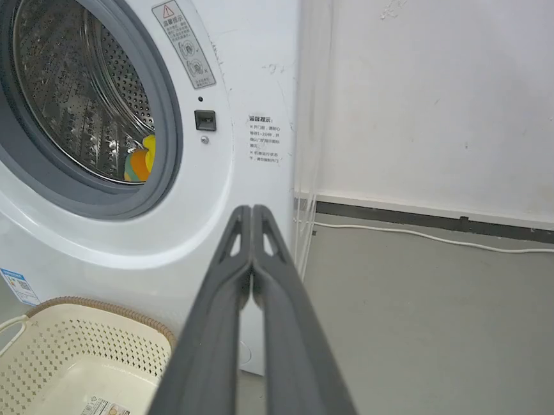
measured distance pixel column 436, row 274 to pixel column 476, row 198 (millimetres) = 229
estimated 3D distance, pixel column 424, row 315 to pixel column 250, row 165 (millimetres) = 579
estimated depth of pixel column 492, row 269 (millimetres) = 803
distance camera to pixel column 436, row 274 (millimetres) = 789
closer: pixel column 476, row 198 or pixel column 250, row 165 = pixel column 250, row 165
